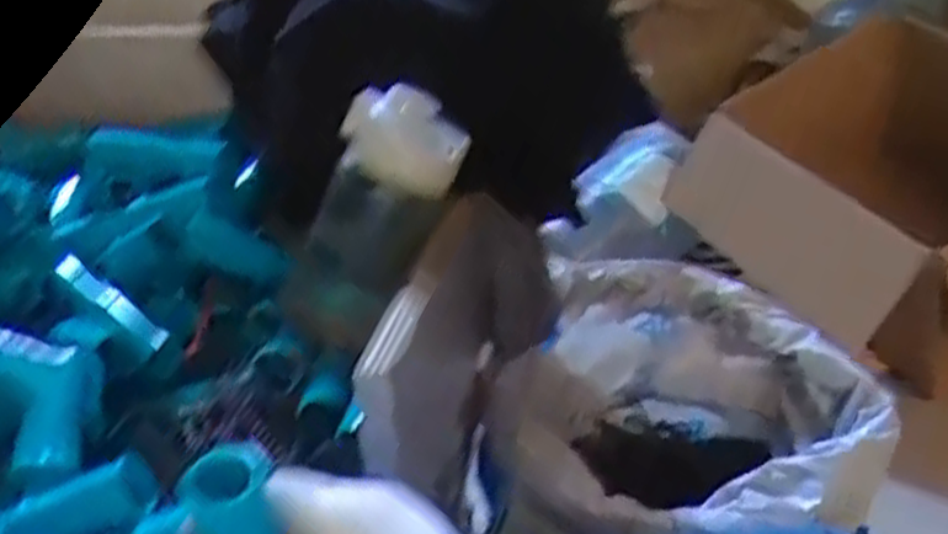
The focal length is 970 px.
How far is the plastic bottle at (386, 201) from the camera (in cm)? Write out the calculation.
Opposite edges: (420, 89), (327, 343)
Real span ≈ 17.5 cm
Span in the image = √((420 - 327)² + (343 - 89)²) = 270 px
Distance = focal length · real span / span in the image = 970 · 17.5 / 270 = 62.9 cm
